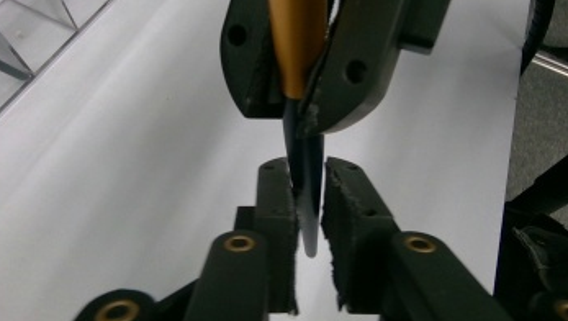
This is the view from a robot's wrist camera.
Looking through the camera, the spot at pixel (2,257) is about 0.17 m away.
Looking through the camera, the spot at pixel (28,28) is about 0.21 m away.
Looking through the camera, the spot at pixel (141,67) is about 0.23 m away.
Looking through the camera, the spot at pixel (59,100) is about 0.21 m away.
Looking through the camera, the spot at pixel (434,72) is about 0.26 m away.
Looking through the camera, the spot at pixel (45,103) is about 0.21 m away.
